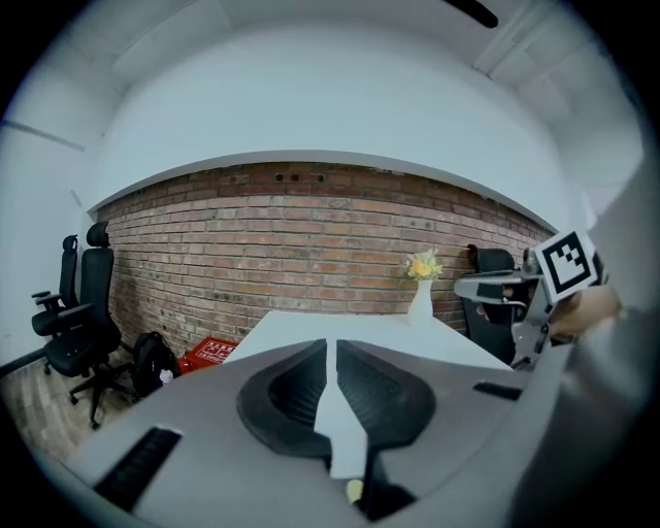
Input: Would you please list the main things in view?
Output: Gripper fingers, white table, vase of flowers, office chairs, black bag, red box, brick wall, black-and-white marker
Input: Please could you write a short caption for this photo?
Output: A gripper faces a white table with a flower vase by a brick wall.
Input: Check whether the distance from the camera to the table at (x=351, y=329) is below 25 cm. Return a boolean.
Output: False
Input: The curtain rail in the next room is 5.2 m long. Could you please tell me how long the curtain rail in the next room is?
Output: The curtain rail in the next room is 5.2 m long.
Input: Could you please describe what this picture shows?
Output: A wide fisheye view looks past black gripper fingers to a white table with a vase of flowers, in a room with a brick wall and black office chairs.
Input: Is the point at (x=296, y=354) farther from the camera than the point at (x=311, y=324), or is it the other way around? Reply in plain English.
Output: Of the point at (x=296, y=354) and the point at (x=311, y=324), the more remote from the camera is the point at (x=311, y=324).
